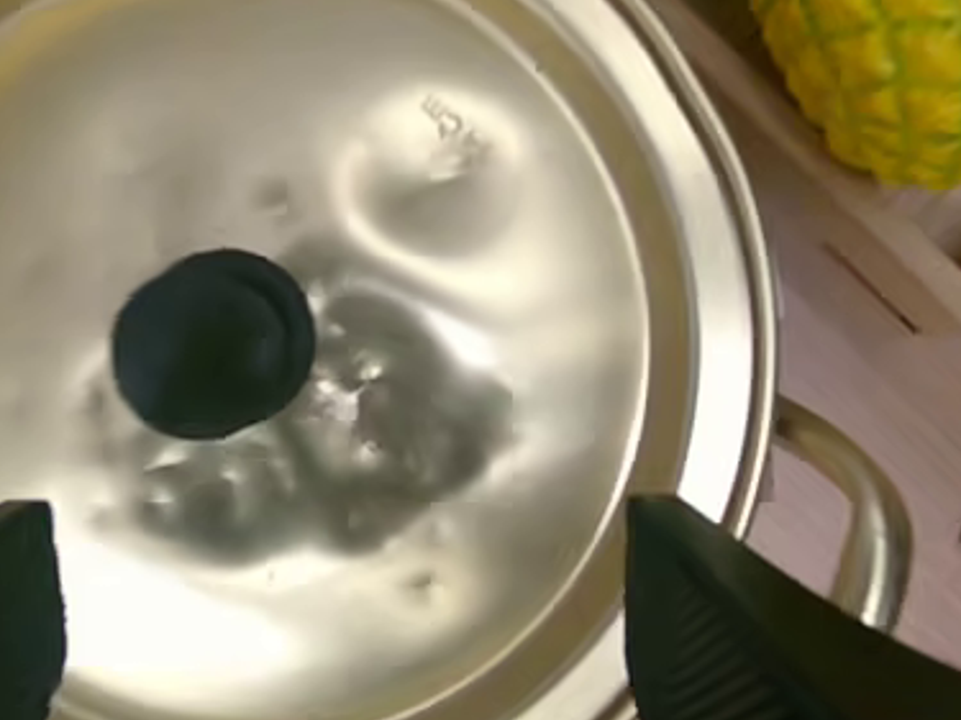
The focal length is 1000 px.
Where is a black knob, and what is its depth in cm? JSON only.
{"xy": [211, 336], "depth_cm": 13.0}
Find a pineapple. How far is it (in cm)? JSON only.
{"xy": [946, 8], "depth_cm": 17.1}
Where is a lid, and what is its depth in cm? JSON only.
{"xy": [239, 196], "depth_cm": 15.8}
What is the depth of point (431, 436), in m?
0.158
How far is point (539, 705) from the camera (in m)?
0.157
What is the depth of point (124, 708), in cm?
16.0
